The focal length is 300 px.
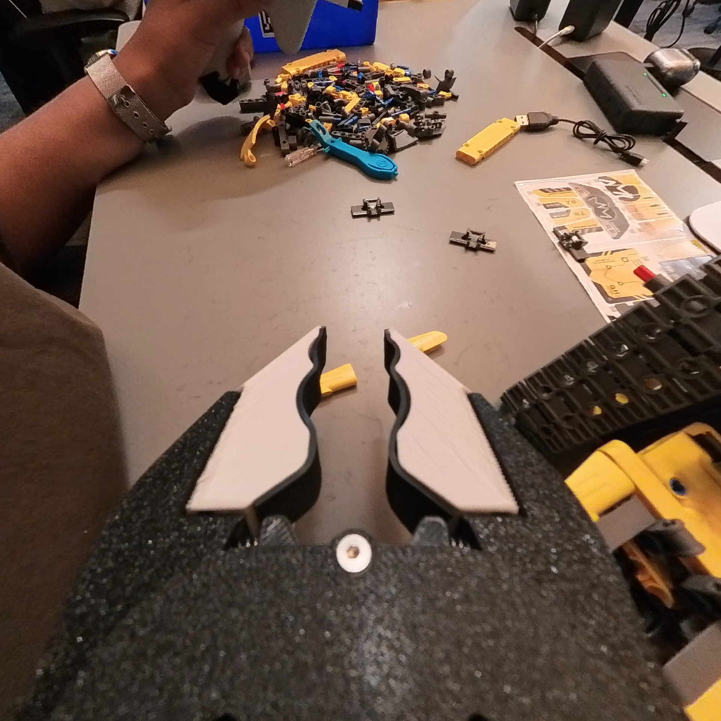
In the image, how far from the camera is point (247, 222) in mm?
262

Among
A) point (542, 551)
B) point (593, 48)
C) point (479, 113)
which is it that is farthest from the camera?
point (593, 48)

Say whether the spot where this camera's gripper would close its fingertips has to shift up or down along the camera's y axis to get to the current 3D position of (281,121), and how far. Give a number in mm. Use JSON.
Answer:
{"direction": "up", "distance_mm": 242}

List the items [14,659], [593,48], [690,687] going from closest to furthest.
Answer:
[690,687] < [14,659] < [593,48]

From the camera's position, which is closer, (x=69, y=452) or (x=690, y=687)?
(x=690, y=687)

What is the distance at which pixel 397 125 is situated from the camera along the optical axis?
32.9 cm

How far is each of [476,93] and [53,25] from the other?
3.114 feet

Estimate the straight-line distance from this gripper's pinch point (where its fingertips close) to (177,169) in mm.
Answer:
285

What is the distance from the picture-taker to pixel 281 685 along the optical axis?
0.039 meters

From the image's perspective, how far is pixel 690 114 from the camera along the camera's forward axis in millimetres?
358

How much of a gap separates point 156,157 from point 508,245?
348mm

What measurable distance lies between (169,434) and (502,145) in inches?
16.00

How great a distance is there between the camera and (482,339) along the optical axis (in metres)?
0.212

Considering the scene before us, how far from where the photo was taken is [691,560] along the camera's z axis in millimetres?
93

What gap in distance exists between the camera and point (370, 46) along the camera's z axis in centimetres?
43.3

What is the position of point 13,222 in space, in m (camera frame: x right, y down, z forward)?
(-0.291, -0.115, 0.253)

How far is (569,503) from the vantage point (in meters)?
0.064

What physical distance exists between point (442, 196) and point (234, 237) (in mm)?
192

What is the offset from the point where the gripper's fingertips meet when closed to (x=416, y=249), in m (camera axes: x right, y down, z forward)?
(0.046, -0.077, 0.098)

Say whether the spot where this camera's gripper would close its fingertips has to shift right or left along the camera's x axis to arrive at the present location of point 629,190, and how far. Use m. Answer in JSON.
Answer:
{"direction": "right", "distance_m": 0.258}

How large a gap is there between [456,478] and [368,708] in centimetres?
4.1

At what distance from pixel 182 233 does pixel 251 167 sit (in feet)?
0.336

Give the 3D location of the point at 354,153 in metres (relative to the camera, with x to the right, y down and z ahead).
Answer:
(-0.006, -0.203, 0.296)

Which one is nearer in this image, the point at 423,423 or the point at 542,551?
the point at 542,551

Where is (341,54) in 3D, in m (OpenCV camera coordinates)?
(-0.025, -0.405, 0.400)

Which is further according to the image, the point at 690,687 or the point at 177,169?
the point at 177,169

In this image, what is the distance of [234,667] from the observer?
0.040m
